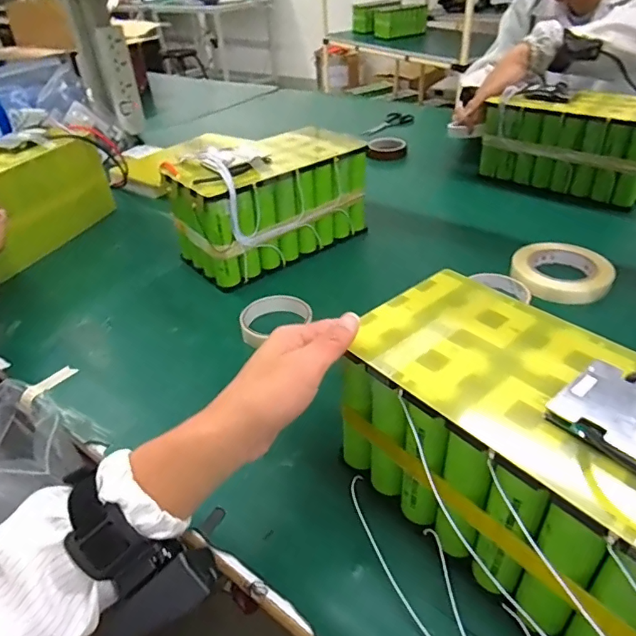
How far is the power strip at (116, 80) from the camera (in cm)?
116.0
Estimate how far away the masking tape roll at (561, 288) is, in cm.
67.1
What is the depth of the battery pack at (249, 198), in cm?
73.3
